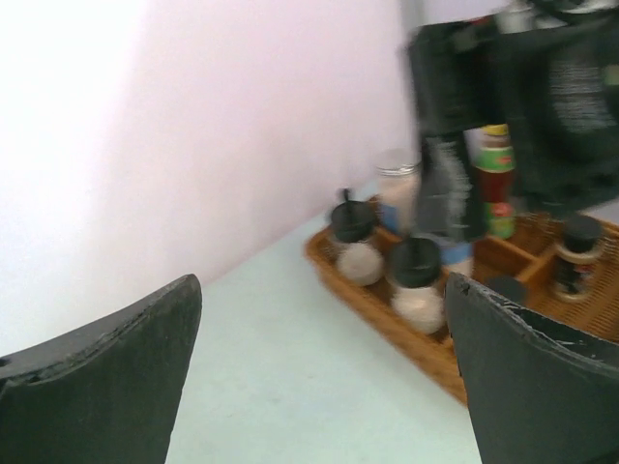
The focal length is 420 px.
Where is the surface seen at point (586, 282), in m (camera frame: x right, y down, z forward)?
(0.322, 0.059, 0.466)

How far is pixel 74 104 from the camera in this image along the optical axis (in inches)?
20.01

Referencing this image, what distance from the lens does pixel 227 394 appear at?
20.59 inches

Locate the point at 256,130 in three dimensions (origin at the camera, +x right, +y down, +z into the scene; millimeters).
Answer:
(-82, -160, 656)

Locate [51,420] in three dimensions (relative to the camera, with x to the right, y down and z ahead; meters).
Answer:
(-0.042, 0.031, 0.069)

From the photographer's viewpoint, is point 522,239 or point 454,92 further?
point 522,239

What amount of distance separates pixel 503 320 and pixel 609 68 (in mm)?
107

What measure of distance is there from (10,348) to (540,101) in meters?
0.68

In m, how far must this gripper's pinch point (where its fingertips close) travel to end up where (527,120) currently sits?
0.11

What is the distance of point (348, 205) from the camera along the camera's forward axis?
1.753ft

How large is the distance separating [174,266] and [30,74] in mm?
314

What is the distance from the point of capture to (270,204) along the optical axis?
72.3 cm

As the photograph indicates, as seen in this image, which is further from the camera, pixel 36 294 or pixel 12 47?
pixel 36 294

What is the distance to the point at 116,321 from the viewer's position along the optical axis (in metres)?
0.10

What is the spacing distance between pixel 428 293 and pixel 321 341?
16.6cm

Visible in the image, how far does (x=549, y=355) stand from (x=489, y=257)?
514mm

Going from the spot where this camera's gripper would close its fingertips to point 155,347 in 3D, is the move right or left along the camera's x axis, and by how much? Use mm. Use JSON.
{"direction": "left", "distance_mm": 45}

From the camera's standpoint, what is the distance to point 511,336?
0.309ft

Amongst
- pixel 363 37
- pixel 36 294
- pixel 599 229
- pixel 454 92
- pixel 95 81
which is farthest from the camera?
pixel 363 37

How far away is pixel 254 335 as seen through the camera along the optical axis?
0.59 meters

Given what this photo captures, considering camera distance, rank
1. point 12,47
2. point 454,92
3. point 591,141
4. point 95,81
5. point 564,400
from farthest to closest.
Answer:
point 95,81
point 12,47
point 454,92
point 591,141
point 564,400

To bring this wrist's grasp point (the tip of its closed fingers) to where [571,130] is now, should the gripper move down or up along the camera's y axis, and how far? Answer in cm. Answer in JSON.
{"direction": "up", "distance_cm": 5.9}

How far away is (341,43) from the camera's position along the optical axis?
0.68 metres

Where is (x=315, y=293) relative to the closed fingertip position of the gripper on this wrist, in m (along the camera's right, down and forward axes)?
(0.005, 0.074, 0.474)

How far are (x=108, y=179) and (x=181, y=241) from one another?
143mm

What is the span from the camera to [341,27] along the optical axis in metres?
0.67

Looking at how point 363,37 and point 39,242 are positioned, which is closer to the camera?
point 39,242
